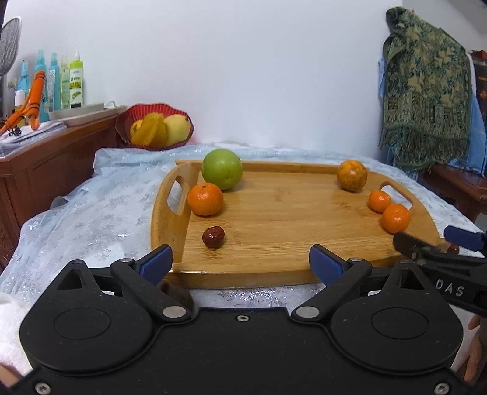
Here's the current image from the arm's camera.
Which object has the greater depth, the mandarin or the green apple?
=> The green apple
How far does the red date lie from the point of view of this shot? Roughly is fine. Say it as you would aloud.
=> Twenty-one centimetres
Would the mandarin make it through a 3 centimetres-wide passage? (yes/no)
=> No
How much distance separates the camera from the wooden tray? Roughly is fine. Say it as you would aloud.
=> Twenty-eight centimetres
